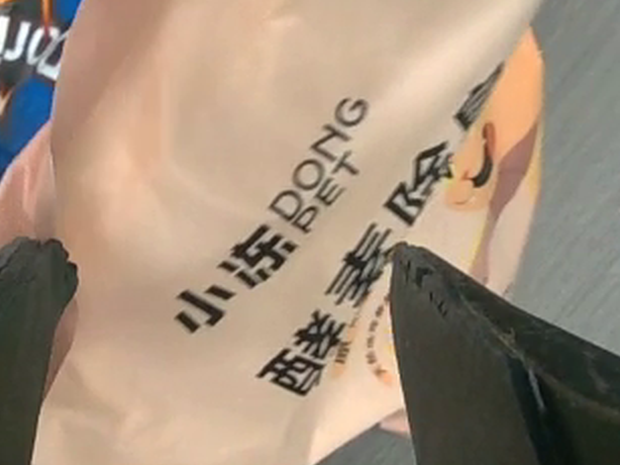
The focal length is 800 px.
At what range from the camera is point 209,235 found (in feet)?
0.570

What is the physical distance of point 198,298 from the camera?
0.595ft

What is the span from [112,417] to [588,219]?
273mm

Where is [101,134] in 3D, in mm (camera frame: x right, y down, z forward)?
(-42, -20, 157)

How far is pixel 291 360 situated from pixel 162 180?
67 millimetres

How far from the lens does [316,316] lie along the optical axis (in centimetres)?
20.4

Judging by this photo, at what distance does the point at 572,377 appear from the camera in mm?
86

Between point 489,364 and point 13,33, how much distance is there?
39.9cm

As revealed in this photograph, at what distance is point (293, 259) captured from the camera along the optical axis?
0.189 meters

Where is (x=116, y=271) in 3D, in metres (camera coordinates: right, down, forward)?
(-0.042, 0.008, 0.170)

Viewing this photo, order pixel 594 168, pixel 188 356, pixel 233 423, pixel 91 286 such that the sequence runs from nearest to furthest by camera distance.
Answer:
pixel 91 286 < pixel 188 356 < pixel 233 423 < pixel 594 168

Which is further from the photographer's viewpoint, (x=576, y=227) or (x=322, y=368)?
(x=576, y=227)

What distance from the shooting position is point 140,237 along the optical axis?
16.8 cm

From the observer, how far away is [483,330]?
3.96 inches

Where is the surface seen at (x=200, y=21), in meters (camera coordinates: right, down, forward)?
(-0.023, -0.043, 0.160)

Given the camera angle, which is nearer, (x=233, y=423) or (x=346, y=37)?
(x=346, y=37)

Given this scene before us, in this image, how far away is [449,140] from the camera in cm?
20.4

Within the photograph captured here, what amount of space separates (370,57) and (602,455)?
0.124 metres

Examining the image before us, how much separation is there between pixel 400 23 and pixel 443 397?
9.3 cm

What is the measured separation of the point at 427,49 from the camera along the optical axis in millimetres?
182

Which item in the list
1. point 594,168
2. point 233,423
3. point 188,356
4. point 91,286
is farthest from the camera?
point 594,168

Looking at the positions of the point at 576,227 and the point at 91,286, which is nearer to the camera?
the point at 91,286

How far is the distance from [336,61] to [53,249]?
2.89 inches
